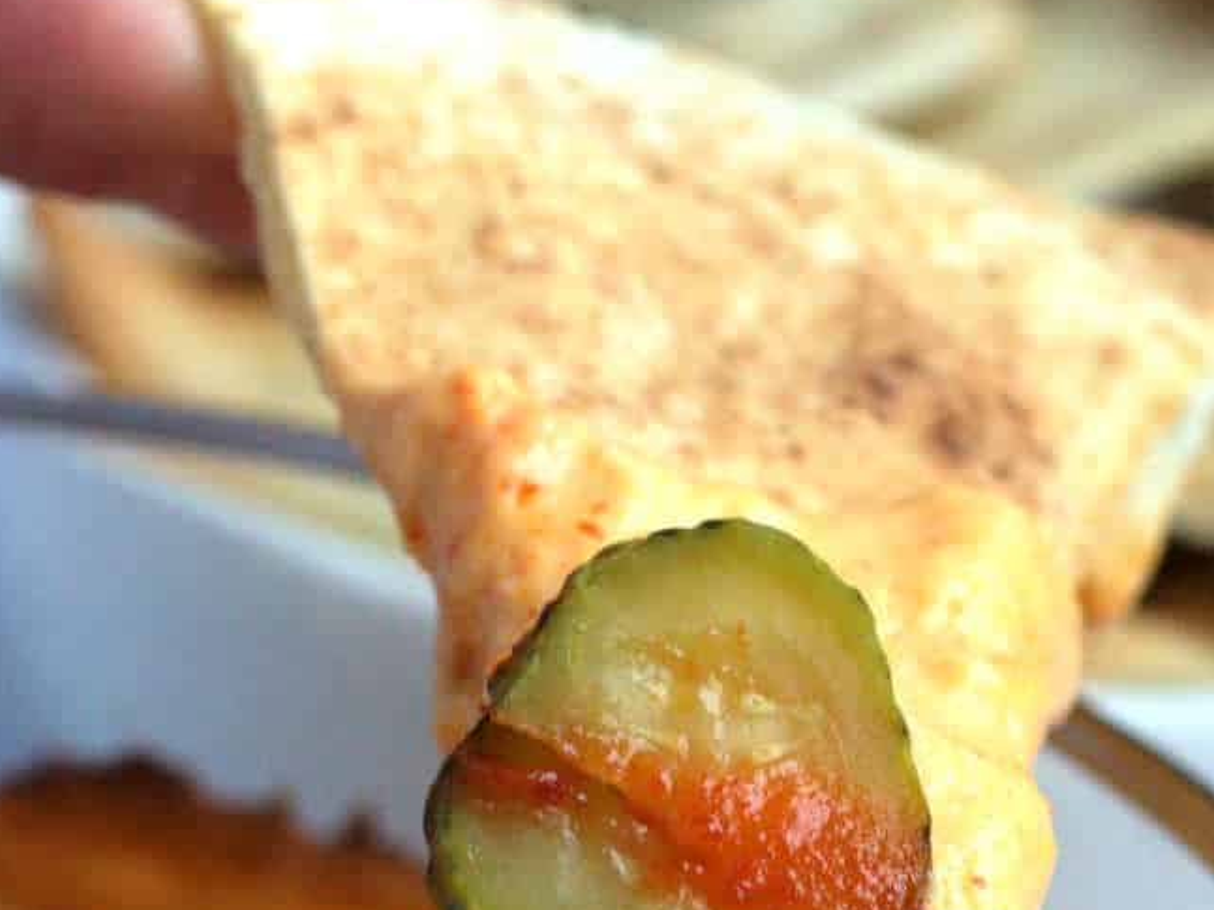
**Not the pixel distance, the real one: how far is the pickle slice at pixel x=685, y=798 from the pita chip in hand at pixel x=719, y=325?
[A] 6.2 centimeters [B] 3.7 centimeters [C] 10.3 centimeters [D] 2.2 centimeters**
A

**Is it the case that the pickle slice at pixel x=685, y=798 is closer to the camera than the pita chip in hand at pixel x=719, y=325?
[A] Yes [B] No**
A

**Give me the depth of the spot at pixel x=657, y=214.
[A] 95.6 centimeters [B] 55.2 centimeters [C] 31.9 centimeters**
C

**Quick one: depth of the spot at pixel x=1012, y=685?
[A] 20.3 centimeters [B] 28.5 centimeters**
B

**Find the real distance, not the image one, between the spot at pixel x=387, y=177 and the spot at pixel x=820, y=702.
[A] 6.3 centimeters [B] 3.1 centimeters [C] 12.6 centimeters [D] 25.2 centimeters**
A

**Which one is farther, camera-wise: the spot at pixel x=820, y=702 or the spot at pixel x=387, y=177?
[A] the spot at pixel x=820, y=702 [B] the spot at pixel x=387, y=177**
B

**Distance, the spot at pixel x=1012, y=685 to the spot at pixel x=657, y=214?
[A] 2.4 centimeters [B] 4.7 centimeters**
B

